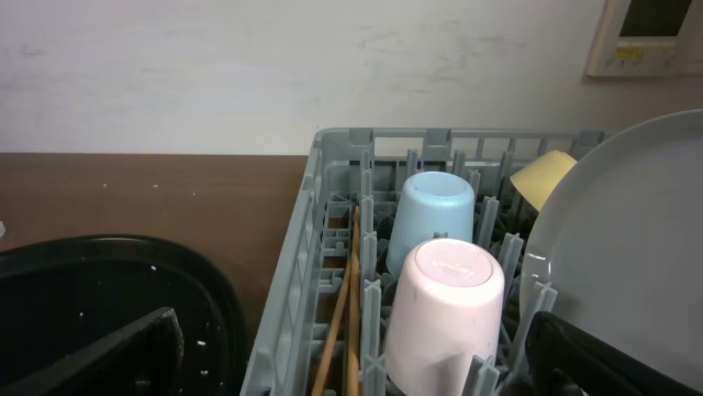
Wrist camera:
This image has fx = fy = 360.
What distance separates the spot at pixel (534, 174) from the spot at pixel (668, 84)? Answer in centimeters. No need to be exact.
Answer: 42 cm
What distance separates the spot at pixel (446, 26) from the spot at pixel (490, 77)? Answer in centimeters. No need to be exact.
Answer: 11 cm
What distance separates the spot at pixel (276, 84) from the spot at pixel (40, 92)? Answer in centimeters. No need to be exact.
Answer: 40 cm
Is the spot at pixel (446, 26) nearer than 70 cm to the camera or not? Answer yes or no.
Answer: yes
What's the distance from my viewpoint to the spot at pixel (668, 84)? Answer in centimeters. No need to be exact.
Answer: 55 cm
